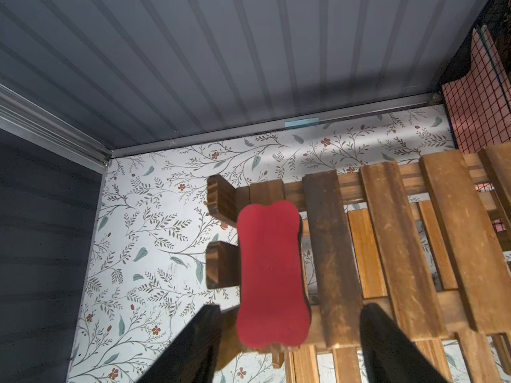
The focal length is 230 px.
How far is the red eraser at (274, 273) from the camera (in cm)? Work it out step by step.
Physical size ≈ 3.3 cm
Edges: (241, 276), (301, 272)
Size in pixels = √((301 - 241)² + (276 - 272)²) = 60 px
Distance = focal length × physical size / size in pixels = 230 × 3.3 / 60 = 12.7 cm
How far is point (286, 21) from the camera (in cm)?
32.9
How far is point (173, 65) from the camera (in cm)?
37.9
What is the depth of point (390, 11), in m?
0.33
